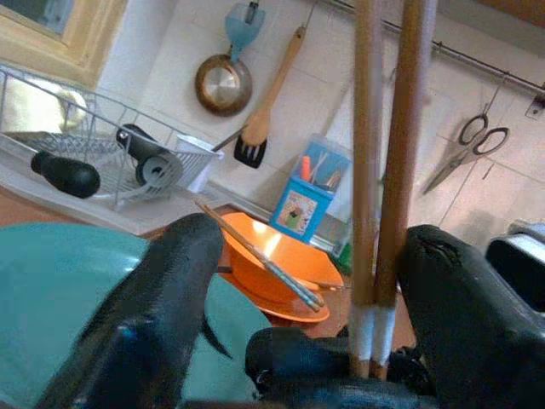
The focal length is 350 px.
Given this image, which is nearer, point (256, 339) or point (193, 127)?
point (256, 339)

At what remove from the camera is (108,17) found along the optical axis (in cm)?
66.1

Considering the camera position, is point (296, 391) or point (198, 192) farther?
point (198, 192)

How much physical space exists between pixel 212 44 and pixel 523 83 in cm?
68.3

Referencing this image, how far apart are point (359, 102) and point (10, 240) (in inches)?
10.02

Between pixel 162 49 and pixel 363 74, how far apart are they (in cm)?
86.9

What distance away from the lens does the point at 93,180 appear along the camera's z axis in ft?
1.33

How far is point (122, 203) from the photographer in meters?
0.47

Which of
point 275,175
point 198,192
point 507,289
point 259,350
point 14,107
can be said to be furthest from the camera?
point 275,175

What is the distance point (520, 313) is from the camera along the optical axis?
61mm

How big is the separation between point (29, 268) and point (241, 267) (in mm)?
206

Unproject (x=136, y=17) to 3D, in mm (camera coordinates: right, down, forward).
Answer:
(-297, -403, 725)

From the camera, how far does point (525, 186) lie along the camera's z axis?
2.471 feet

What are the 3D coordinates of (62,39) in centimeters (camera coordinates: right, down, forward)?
(-40.4, -31.6, 64.2)

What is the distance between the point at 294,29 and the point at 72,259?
696 millimetres

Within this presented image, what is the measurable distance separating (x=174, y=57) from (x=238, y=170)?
312mm

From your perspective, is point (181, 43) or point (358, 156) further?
point (181, 43)

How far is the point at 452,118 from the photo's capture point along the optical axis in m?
0.75

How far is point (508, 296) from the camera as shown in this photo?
0.06 meters

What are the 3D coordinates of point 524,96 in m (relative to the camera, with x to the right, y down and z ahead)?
(0.526, -0.233, 0.722)

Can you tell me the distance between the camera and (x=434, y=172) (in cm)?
77.5

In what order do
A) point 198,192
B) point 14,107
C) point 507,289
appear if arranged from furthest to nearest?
1. point 198,192
2. point 14,107
3. point 507,289

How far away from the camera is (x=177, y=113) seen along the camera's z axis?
0.84 meters
